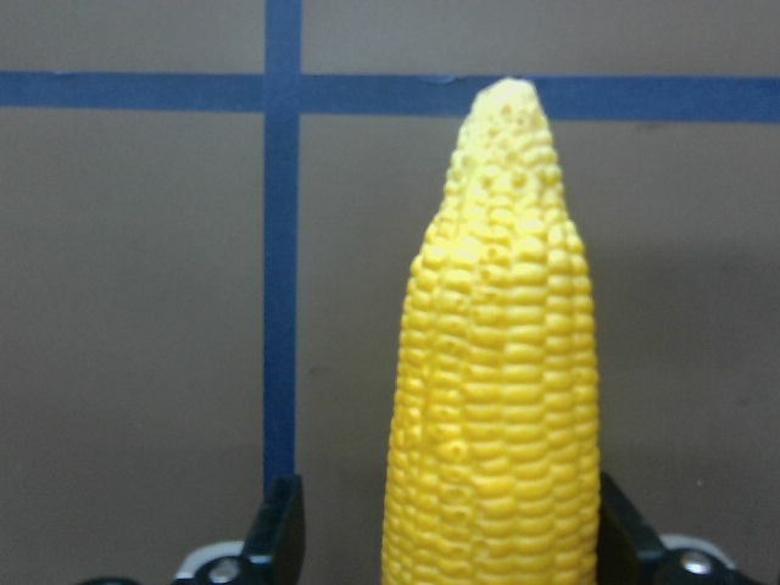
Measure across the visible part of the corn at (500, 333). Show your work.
Actual span ~ 4.1 cm
Opposite edges: (401, 329), (594, 338)
Span in pixels = sqrt((594 - 401)**2 + (338 - 329)**2) = 193 px
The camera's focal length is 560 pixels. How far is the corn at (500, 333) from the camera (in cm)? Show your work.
Depth = focal length * actual span / span in pixels = 560 * 4.1 / 193 = 11.9 cm
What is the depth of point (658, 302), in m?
0.138
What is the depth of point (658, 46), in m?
0.129
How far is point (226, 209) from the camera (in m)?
0.154
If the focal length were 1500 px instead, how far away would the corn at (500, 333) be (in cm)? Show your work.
Depth = focal length * actual span / span in pixels = 1500 * 4.1 / 193 = 31.9 cm
